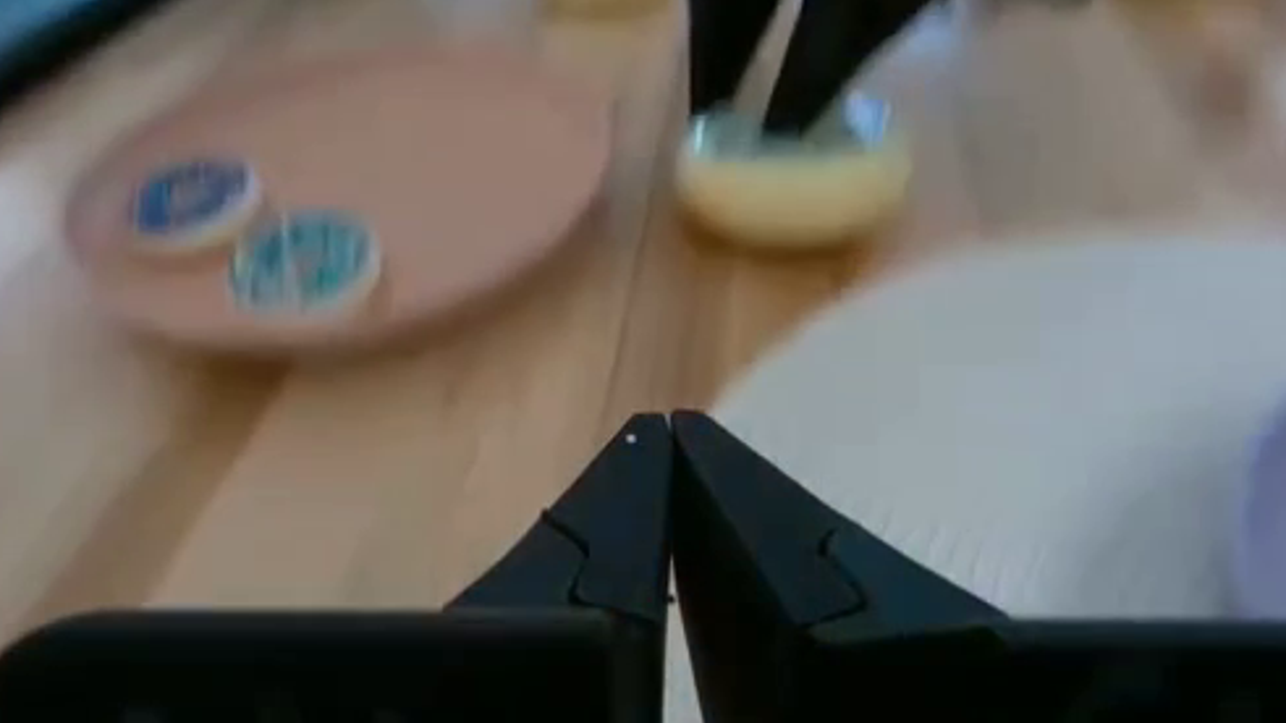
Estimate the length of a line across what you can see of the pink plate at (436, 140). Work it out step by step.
Actual size ≈ 18.7 cm
Edge pixels: (76, 253), (609, 153)
Size in the image = √((609 − 76)² + (253 − 153)²) = 542 px
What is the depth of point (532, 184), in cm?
33.2
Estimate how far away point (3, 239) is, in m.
0.332
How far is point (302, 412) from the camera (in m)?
0.251
